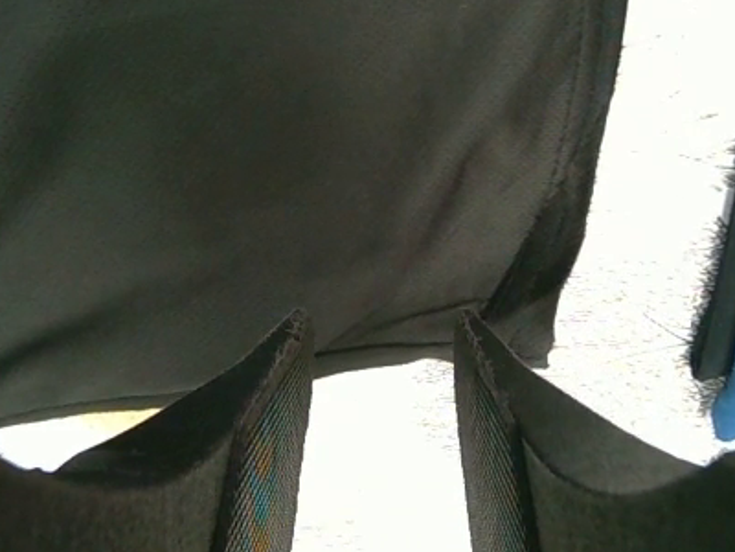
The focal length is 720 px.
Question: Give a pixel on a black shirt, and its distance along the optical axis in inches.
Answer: [168, 59], 6.1 in

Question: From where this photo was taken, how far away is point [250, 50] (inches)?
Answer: 6.1 in.

